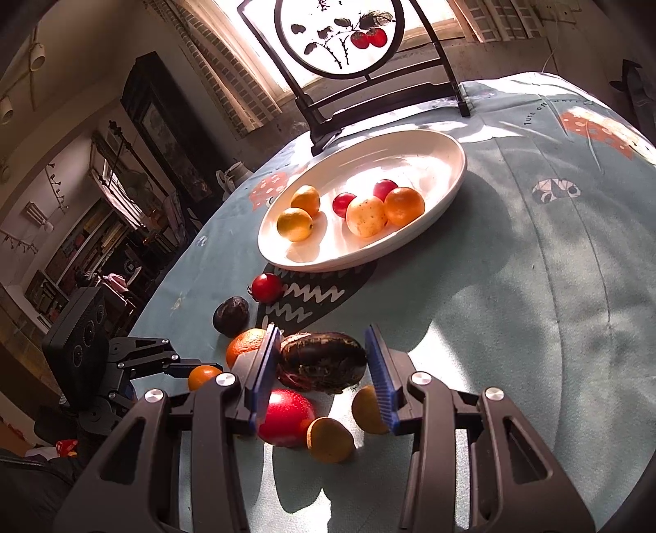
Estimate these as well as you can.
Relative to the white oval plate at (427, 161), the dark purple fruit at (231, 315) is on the left in the image.
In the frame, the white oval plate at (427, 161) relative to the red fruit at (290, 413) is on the right.
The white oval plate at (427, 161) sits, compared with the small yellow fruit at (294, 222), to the right in the photo.
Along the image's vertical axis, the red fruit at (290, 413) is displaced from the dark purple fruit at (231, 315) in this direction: down.
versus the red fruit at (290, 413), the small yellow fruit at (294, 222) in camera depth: farther
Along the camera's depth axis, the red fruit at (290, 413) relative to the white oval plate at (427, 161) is closer.
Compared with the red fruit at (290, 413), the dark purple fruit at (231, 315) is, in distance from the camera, farther.
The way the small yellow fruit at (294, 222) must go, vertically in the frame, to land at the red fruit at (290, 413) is down.
